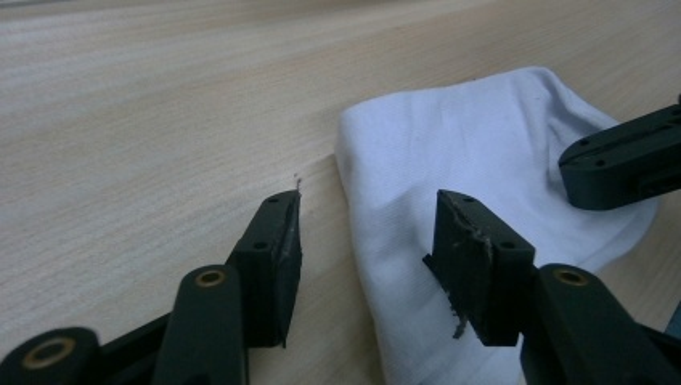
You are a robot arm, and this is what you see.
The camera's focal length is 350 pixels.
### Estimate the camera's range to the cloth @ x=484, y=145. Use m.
~0.131 m

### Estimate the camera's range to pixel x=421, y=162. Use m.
~0.109 m

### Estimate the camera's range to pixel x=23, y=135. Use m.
~0.099 m

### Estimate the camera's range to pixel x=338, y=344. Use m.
~0.108 m

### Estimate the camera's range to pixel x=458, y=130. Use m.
~0.127 m

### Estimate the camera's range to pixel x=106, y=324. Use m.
~0.089 m

